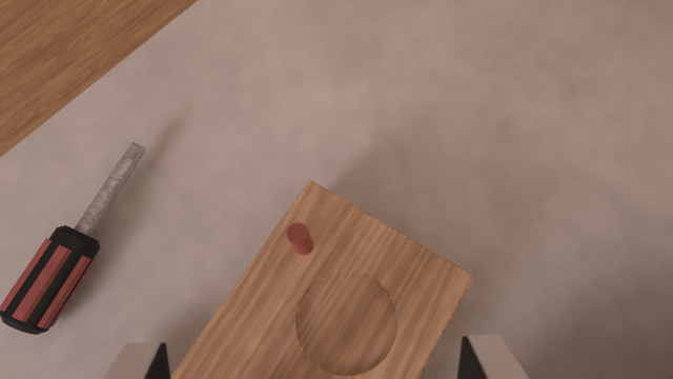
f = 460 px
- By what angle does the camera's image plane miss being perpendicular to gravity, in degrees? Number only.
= 22
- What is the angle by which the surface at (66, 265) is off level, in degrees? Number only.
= 53
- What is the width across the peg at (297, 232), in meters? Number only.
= 0.01
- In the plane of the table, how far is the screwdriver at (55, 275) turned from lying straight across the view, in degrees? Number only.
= 66
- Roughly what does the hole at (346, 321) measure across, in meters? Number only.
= 0.05
